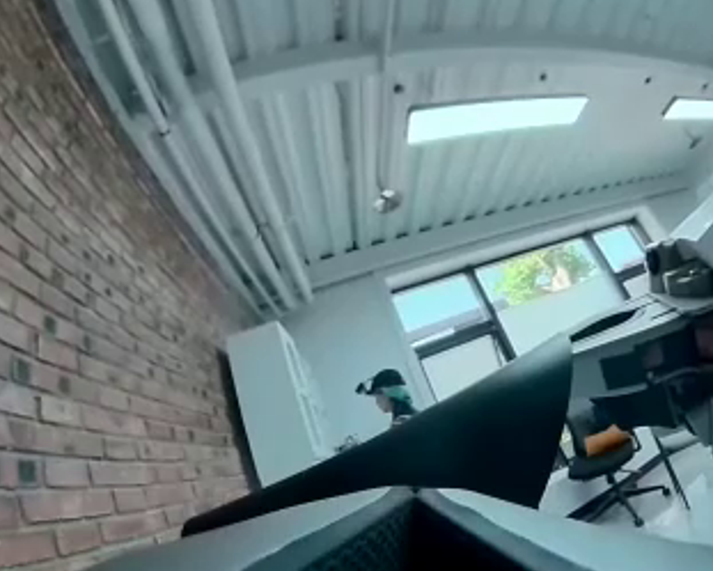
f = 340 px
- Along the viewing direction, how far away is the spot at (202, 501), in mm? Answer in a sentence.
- The camera sees the spot at (202, 501) at a depth of 945 millimetres.
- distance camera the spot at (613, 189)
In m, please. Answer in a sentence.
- The distance between the lens and the spot at (613, 189) is 3.559 metres.
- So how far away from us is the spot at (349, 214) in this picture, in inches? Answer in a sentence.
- The distance from the camera to the spot at (349, 214) is 112.1 inches.
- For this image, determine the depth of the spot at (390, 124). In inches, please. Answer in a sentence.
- The distance between the lens and the spot at (390, 124) is 84.2 inches.
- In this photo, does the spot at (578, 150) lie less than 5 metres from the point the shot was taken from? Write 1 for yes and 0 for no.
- 1
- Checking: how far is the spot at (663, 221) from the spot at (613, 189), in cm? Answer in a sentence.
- The spot at (663, 221) and the spot at (613, 189) sit about 82.1 centimetres from each other.
